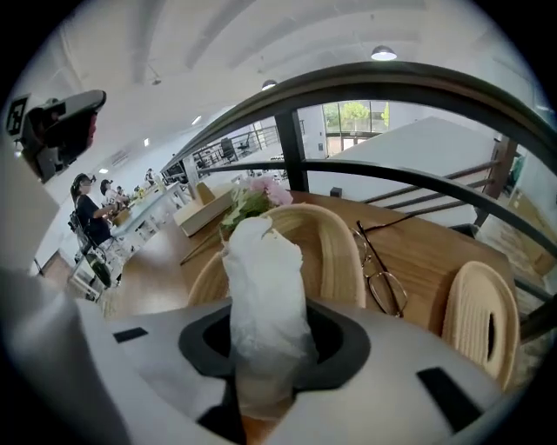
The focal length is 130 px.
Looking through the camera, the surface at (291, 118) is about 32.3 cm away.
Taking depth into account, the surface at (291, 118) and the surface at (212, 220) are 38.3 cm apart.
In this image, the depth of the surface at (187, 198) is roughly 134.8 cm.
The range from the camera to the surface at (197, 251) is 28.2 cm.
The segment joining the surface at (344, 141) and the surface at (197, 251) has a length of 815.8 cm.
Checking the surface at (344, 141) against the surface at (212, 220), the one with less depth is the surface at (212, 220).
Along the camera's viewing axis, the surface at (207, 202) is 35.9 cm out.
